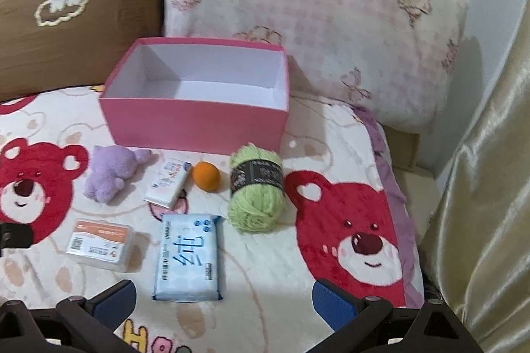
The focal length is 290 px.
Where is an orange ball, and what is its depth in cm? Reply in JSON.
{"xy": [207, 176], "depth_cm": 39.1}
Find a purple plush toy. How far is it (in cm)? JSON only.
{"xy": [115, 164], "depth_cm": 39.0}
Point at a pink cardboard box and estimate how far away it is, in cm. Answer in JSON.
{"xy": [235, 86], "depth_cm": 52.6}
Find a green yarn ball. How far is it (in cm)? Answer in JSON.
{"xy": [254, 210], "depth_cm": 34.8}
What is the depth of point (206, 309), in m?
0.33
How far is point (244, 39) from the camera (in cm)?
46.6
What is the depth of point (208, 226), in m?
0.37
